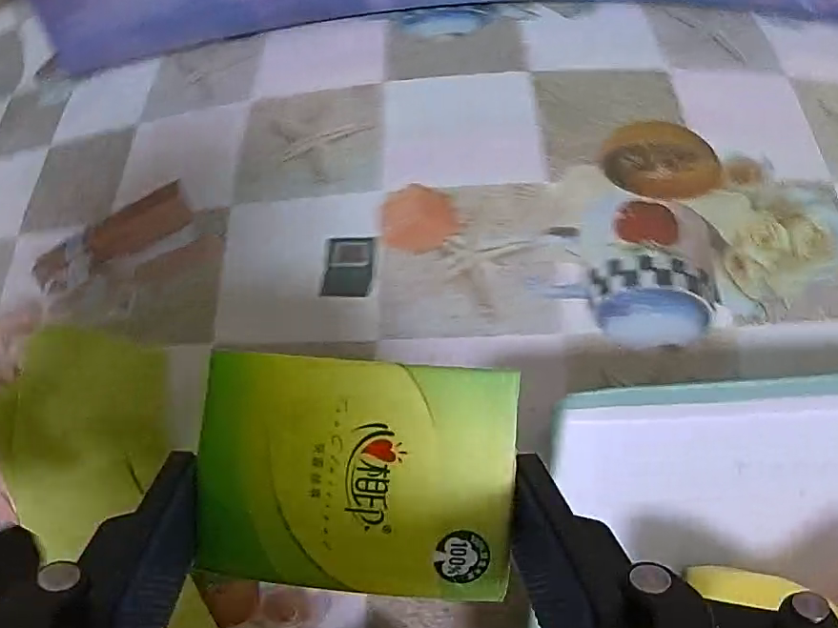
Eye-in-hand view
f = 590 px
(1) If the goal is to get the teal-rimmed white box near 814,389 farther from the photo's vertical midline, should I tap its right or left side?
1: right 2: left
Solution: 2
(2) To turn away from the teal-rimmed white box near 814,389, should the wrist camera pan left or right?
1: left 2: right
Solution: 1
